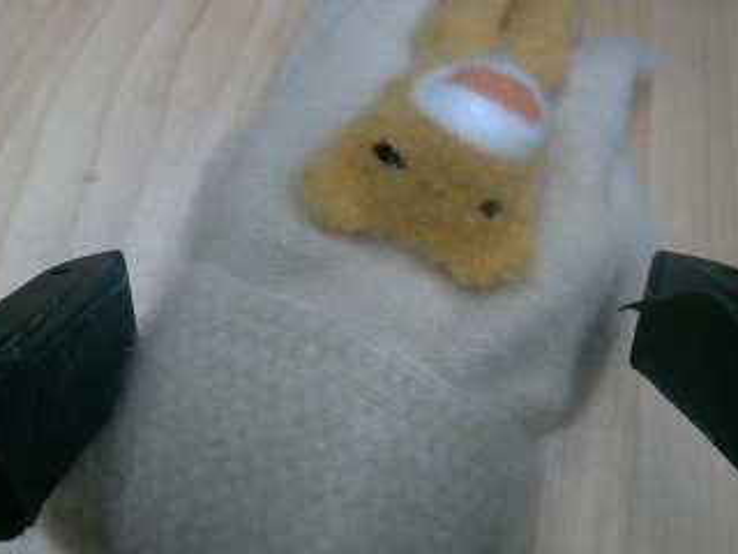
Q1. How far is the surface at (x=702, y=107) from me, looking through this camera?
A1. About 166 mm.

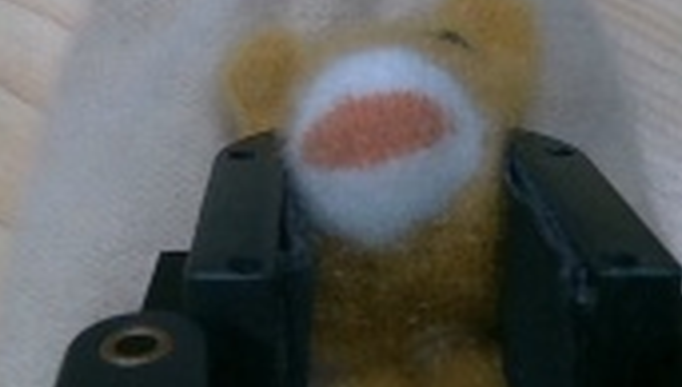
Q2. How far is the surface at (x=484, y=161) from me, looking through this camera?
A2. About 81 mm.

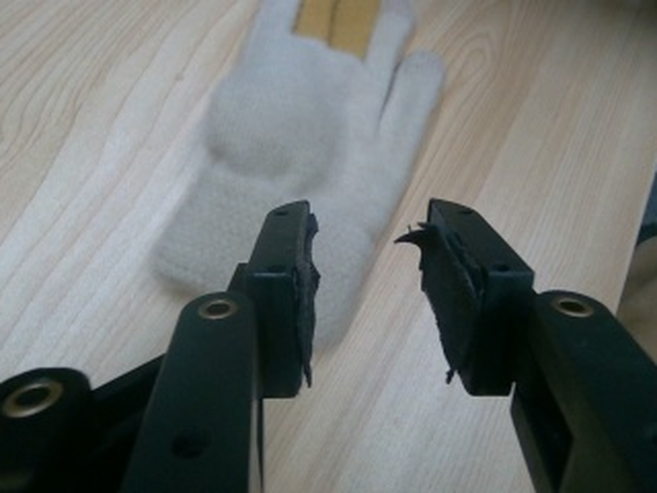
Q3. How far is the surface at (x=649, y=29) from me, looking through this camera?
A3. About 282 mm.

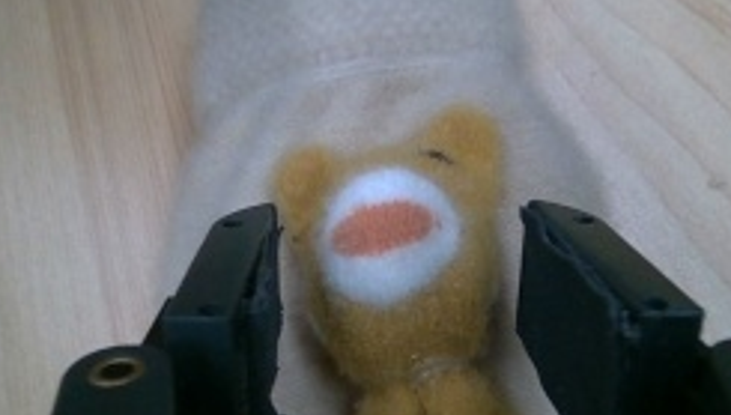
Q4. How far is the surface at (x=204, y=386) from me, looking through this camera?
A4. About 68 mm.

